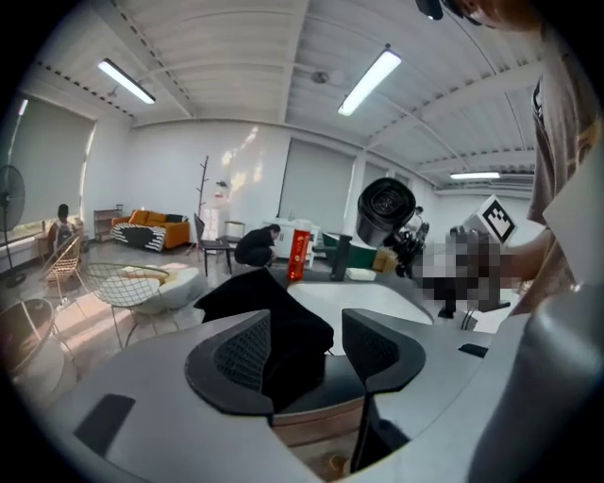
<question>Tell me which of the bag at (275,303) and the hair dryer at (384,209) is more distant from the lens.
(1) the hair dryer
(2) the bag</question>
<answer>2</answer>
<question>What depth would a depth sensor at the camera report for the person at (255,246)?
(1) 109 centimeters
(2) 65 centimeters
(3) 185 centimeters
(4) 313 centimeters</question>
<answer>3</answer>
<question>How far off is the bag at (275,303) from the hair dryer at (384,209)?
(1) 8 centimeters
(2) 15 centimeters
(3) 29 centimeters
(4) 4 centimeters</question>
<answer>3</answer>
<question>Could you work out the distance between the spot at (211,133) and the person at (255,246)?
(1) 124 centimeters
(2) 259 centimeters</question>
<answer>2</answer>
